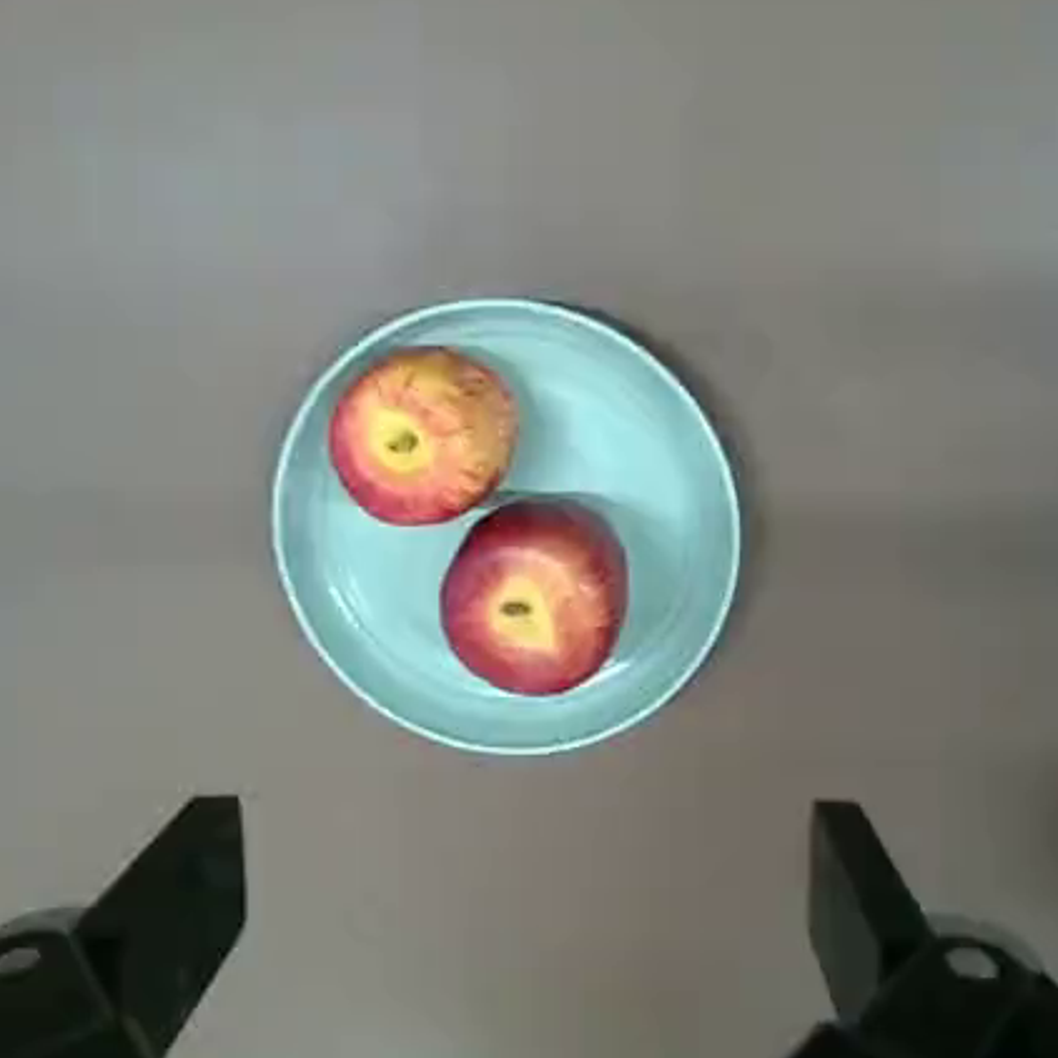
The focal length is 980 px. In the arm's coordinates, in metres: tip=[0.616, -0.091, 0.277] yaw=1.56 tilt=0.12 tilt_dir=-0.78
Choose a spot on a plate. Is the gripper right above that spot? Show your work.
Plate: at (615, 437)
Where the gripper would land: (628, 484)
Error right in the picture: about -0.006 m
Error up in the picture: about 0.021 m
Picture right, in the arm's axes = (cos(yaw), sin(yaw)) = (cos(1.56), sin(1.56)) = (0.011, 1.000)
Picture up, in the arm's axes = (-sin(yaw), cos(yaw)) = (-1.000, 0.011)
Move = error right * picture right + error up * picture up = -0.006 * (0.011, 1.000) + 0.021 * (-1.000, 0.011) = (-0.021, -0.006) m
Goal = tip + move = (0.616, -0.091) + (-0.021, -0.006) = (0.595, -0.097) m
Distance to move = sqrt((-0.021)^2 + (-0.006)^2) = 0.022 m
Lined up (within 0.02 m)? 0.022 >= 0.02, so no
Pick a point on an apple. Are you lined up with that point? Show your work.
Apple: at (537, 580)
Where the gripper would land: (628, 484)
Error right in the picture: about -0.031 m
Error up in the picture: about -0.025 m
Picture right, in the arm's axes = (cos(yaw), sin(yaw)) = (cos(1.56), sin(1.56)) = (0.011, 1.000)
Picture up, in the arm's axes = (-sin(yaw), cos(yaw)) = (-1.000, 0.011)
Move = error right * picture right + error up * picture up = -0.031 * (0.011, 1.000) + (-0.025) * (-1.000, 0.011) = (0.025, -0.031) m
Goal = tip + move = (0.616, -0.091) + (0.025, -0.031) = (0.641, -0.122) m
Distance to move = sqrt(0.025^2 + (-0.031)^2) = 0.040 m
Lined up (within 0.02 m)? 0.040 >= 0.02, so no
